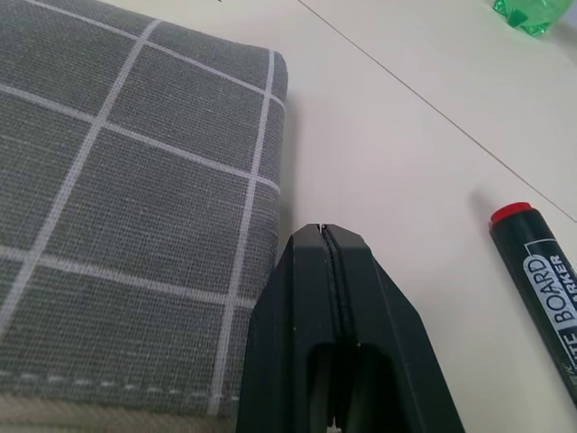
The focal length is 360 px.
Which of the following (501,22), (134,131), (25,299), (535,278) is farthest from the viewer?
(501,22)

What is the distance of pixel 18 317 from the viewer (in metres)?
0.066

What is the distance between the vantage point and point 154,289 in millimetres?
78

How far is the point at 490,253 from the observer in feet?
0.479

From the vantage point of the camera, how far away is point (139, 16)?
12.2 cm

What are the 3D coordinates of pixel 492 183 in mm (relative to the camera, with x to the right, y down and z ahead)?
(104, -16, 175)

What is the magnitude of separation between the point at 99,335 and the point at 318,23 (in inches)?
8.22

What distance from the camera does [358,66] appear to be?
0.654 feet

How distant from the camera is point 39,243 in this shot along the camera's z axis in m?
0.073

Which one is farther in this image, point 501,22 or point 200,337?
point 501,22

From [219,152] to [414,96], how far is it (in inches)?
5.64

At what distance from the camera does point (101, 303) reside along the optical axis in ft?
0.238

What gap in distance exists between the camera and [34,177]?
0.259 feet

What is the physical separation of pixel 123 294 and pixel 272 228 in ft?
0.138

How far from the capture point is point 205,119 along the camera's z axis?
10.9cm

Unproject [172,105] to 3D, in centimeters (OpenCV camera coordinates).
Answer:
(-3.3, -3.3, 10.6)

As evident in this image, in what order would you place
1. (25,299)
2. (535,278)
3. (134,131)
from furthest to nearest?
1. (535,278)
2. (134,131)
3. (25,299)

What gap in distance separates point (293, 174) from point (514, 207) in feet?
0.321

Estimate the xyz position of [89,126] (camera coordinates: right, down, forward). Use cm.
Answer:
(-5.0, -2.3, 9.1)

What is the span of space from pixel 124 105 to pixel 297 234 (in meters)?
0.060

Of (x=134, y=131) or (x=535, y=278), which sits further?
(x=535, y=278)

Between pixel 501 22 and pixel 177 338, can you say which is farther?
pixel 501 22
